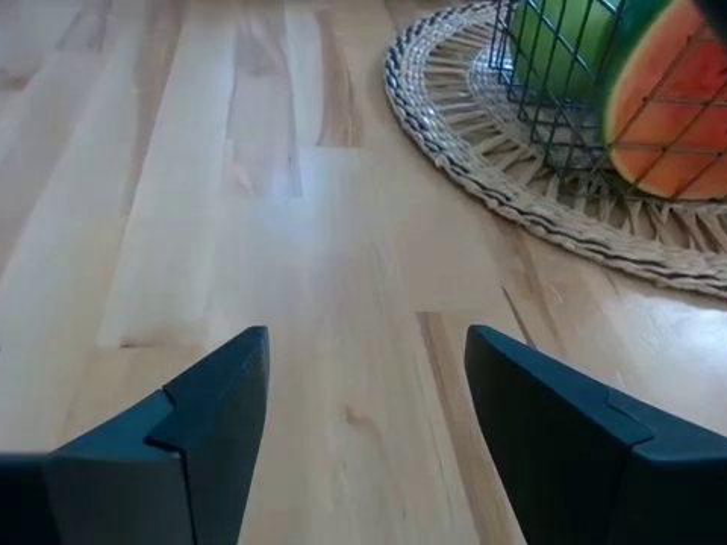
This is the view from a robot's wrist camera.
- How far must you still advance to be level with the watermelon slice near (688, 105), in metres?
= 0.141
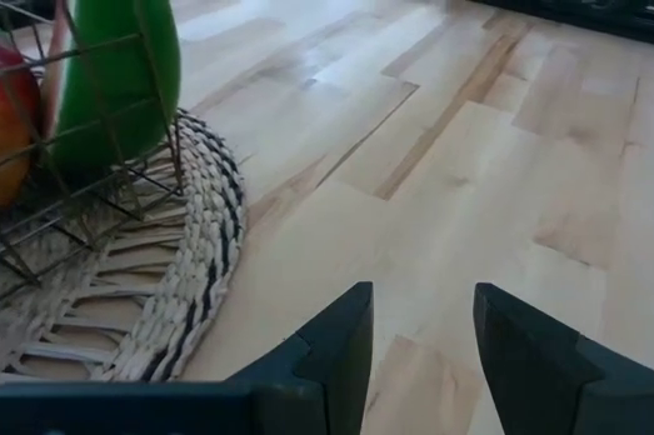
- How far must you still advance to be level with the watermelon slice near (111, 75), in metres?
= 0.083
